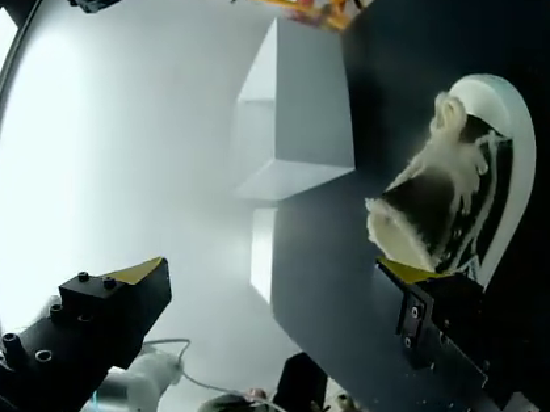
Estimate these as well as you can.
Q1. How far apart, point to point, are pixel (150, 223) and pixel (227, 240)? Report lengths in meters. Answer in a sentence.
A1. The distance is about 0.46 m.

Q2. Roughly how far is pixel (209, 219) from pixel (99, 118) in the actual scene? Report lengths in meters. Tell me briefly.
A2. Estimated: 0.93 m.

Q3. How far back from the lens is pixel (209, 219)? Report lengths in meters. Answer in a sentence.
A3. It's 1.59 m away.

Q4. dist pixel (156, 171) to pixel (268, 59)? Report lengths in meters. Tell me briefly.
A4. Roughly 1.16 m.

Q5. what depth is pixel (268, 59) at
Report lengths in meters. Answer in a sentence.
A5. It's roughly 0.56 m from the lens.

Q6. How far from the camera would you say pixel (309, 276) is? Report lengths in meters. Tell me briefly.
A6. Looks like 0.59 m.

